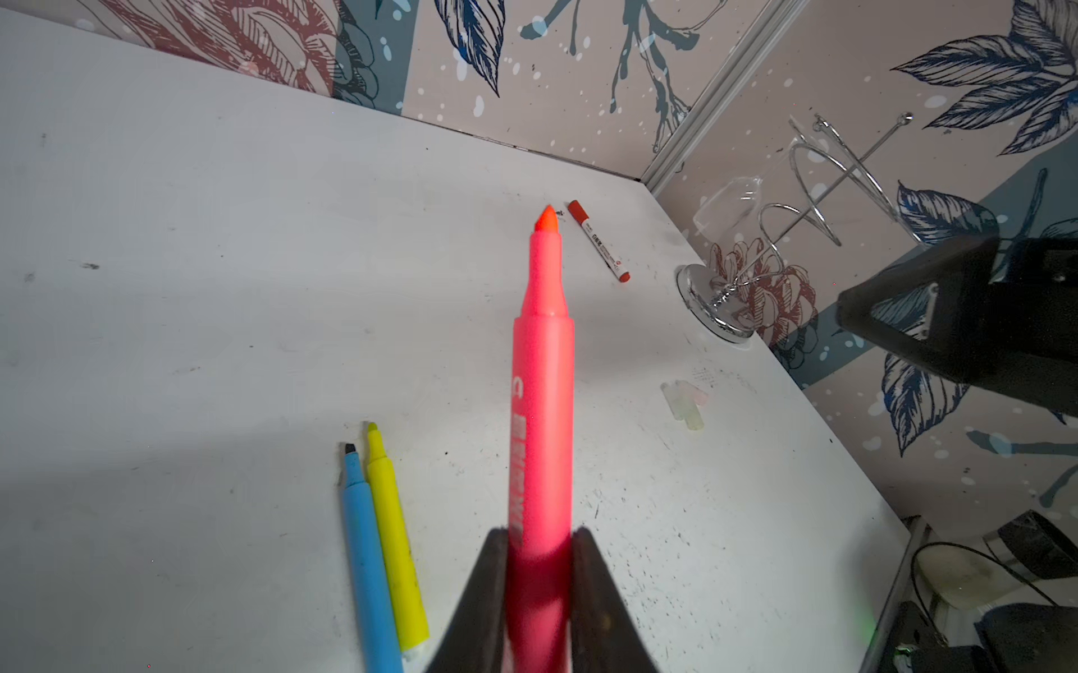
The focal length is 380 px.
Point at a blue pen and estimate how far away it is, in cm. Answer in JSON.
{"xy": [361, 524], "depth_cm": 21.0}
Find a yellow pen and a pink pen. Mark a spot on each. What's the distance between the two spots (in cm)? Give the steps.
Yellow pen: at (413, 632), depth ≈ 19.4 cm
Pink pen: at (540, 424), depth ≈ 8.5 cm
Offset across the image ≈ 14.1 cm
Depth offset = 19.4 - 8.5 = 10.9 cm
Distance = √(offset across the image² + depth offset²) = √(14.1² + 10.9²) = 17.8 cm
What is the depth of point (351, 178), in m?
0.385
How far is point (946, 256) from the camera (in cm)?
17.2
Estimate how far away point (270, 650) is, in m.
0.175
